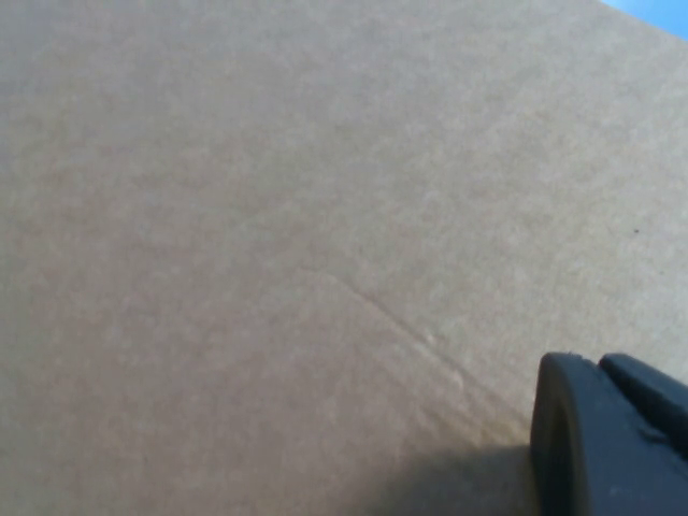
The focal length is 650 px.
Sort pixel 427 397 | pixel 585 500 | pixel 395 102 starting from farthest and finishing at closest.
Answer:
pixel 395 102 → pixel 427 397 → pixel 585 500

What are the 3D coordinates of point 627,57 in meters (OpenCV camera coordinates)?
(0.076, -0.056, 0.180)

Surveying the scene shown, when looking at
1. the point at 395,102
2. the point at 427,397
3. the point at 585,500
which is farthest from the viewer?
the point at 395,102

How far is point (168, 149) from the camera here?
15.1cm

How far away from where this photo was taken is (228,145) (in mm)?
152

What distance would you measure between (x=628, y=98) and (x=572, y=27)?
31 mm

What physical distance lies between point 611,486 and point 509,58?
0.129 meters

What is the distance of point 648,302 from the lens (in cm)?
13.2

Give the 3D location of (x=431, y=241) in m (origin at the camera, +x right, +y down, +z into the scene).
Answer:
(0.018, -0.005, 0.139)

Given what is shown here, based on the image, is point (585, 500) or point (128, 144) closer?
point (585, 500)

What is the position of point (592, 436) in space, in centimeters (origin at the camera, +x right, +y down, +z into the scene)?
(3.3, 2.3, 8.8)

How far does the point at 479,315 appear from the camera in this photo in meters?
0.129

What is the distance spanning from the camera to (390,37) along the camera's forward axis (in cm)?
18.0

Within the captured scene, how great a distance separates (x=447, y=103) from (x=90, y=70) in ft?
0.296

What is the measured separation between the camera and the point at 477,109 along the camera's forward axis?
16.4 centimetres

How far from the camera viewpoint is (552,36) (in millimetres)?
184

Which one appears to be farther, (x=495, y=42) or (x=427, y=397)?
(x=495, y=42)

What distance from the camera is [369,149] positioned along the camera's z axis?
0.505ft

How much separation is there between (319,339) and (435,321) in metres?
0.023

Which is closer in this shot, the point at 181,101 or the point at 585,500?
the point at 585,500

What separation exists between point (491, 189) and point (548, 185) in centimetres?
1.3

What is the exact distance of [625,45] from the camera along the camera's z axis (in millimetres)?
183

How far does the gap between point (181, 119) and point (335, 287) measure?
0.196ft
